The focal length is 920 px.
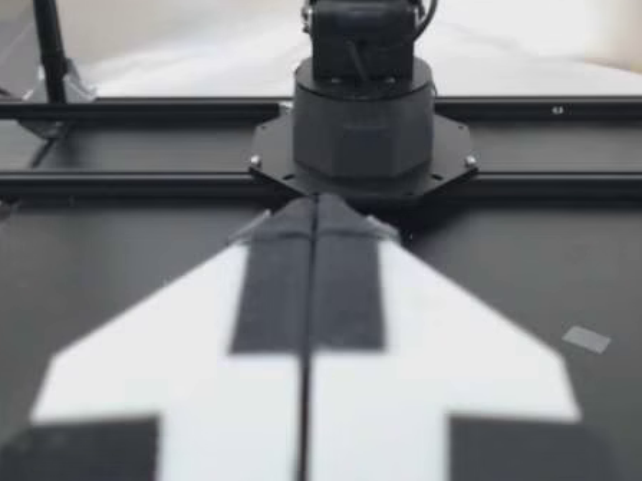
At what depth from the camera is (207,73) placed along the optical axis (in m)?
1.037

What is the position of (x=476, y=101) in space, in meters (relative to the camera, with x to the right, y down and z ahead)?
(0.157, -0.141, 0.929)

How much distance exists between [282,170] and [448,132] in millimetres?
161

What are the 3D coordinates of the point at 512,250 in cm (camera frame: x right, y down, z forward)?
(15.1, 0.8, 73.0)

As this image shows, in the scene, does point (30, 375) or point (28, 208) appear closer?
point (30, 375)

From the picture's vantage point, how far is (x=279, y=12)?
1016 mm

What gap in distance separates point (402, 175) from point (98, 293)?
27.1 centimetres

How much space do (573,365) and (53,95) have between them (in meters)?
0.652

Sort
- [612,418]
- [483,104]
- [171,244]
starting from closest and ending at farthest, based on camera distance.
[612,418]
[171,244]
[483,104]

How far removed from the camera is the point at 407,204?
756mm

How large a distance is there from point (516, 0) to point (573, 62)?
99 millimetres

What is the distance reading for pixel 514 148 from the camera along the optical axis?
884 millimetres

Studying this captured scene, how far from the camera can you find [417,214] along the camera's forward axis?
2.561ft

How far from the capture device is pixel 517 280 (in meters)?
0.693

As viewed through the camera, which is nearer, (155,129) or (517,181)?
(517,181)

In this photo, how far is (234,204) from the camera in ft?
2.663

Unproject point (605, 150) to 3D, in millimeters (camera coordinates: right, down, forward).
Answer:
(273, -87, 883)

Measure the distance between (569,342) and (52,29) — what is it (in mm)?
632

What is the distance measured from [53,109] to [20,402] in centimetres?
48.8

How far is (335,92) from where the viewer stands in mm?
745

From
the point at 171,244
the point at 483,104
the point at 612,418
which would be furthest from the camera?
the point at 483,104

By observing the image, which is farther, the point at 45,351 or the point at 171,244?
the point at 171,244

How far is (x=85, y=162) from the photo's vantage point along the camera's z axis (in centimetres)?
89.6
